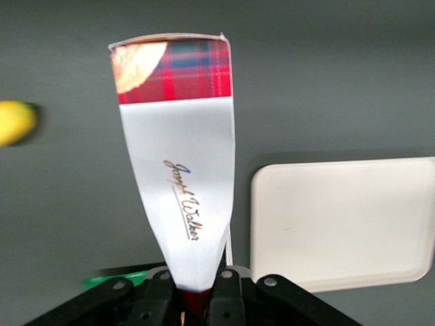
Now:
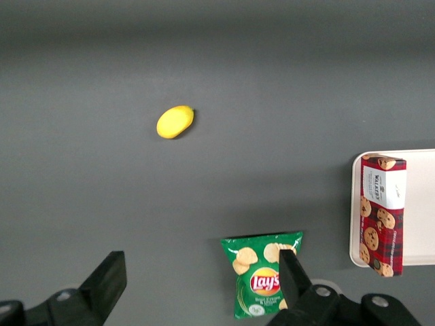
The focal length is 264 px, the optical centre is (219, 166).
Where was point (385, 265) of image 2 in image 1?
hidden
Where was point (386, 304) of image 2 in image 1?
on the gripper
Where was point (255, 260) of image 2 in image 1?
hidden
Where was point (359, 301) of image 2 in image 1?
on the gripper
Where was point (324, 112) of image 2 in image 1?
hidden
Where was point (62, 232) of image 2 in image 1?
out of view
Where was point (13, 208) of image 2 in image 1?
out of view
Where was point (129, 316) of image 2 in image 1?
out of view
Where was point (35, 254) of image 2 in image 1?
out of view
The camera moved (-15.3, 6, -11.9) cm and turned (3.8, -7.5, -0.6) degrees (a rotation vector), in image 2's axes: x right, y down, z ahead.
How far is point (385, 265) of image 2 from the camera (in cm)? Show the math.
Same point in image 1: hidden, so can't triangulate
Estimated depth ≈ 49.7 cm
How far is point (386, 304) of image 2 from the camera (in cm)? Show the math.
Same point in image 1: it moves with the camera, so can't triangulate
Estimated depth ≈ 9.2 cm
